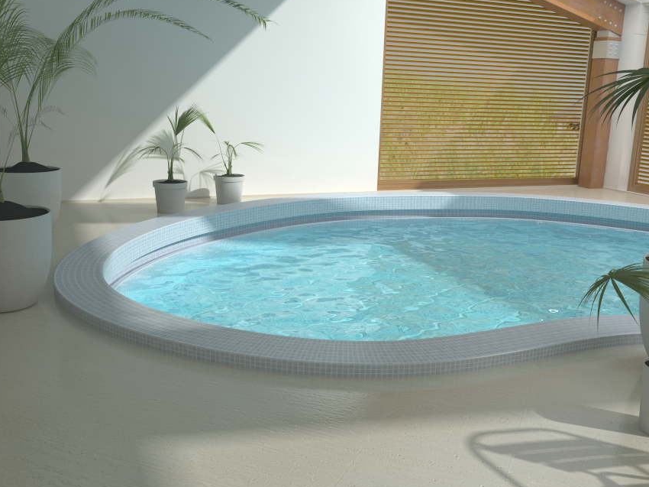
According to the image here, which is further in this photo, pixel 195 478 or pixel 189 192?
pixel 189 192

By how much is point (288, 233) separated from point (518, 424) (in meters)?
5.58

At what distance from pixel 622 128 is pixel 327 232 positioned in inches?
233

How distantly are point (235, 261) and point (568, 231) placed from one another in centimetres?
479

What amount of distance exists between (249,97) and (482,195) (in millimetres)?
3652

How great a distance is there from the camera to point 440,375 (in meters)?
3.74

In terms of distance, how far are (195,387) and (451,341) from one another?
5.02ft

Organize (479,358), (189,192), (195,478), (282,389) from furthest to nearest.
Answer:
(189,192) → (479,358) → (282,389) → (195,478)

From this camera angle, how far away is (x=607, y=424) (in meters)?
3.22

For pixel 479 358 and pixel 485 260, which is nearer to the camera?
pixel 479 358

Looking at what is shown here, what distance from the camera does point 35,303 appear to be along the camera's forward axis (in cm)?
478

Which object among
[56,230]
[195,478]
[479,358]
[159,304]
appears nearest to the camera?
[195,478]

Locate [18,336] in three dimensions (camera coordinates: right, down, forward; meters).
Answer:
(-1.85, 0.56, 4.15)

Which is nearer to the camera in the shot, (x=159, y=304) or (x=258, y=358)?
(x=258, y=358)

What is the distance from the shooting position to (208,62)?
904 centimetres

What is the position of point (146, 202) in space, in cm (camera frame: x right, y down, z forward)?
(-231, -53, 888)

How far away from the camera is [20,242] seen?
173 inches

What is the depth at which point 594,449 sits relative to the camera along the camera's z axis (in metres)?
2.99

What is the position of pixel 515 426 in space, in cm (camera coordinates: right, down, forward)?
(90, 87, 319)

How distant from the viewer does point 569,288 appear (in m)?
6.45

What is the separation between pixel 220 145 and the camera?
934 cm

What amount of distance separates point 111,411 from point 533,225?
751 cm

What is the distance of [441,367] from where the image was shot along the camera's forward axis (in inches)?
147
